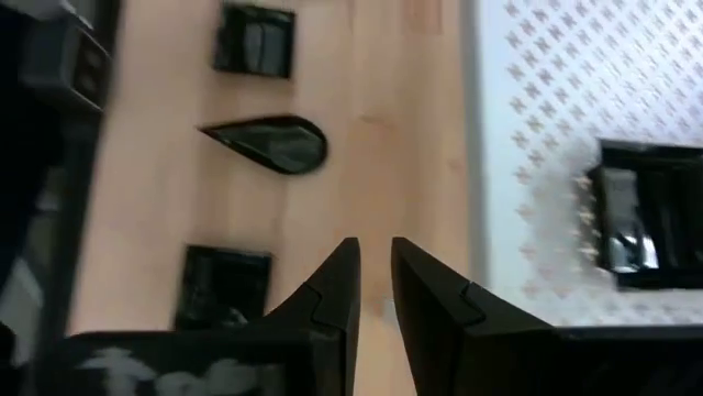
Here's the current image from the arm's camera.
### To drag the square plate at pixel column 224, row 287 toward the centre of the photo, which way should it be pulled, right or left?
Right

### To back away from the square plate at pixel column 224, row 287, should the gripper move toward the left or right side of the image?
Right

